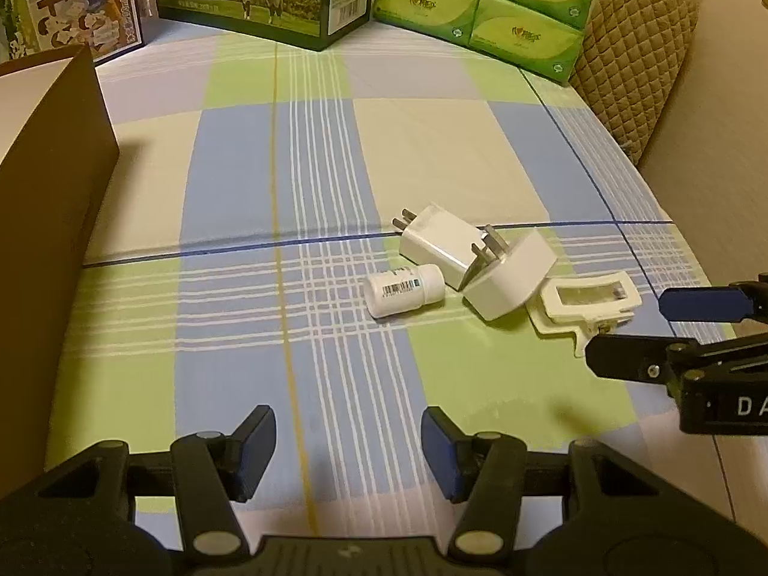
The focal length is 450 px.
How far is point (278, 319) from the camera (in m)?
0.279
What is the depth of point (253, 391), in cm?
25.3
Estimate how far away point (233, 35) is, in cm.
46.9
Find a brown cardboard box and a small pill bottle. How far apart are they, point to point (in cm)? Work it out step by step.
Brown cardboard box: pixel (31, 121), depth ≈ 19.8 cm
Small pill bottle: pixel (402, 289), depth ≈ 26.8 cm
Gap across the image ≈ 23.9 cm
Depth gap = 26.8 - 19.8 = 7.0 cm
Distance = sqrt(gap across the image^2 + depth gap^2) = sqrt(23.9^2 + 7.0^2) = 24.9 cm
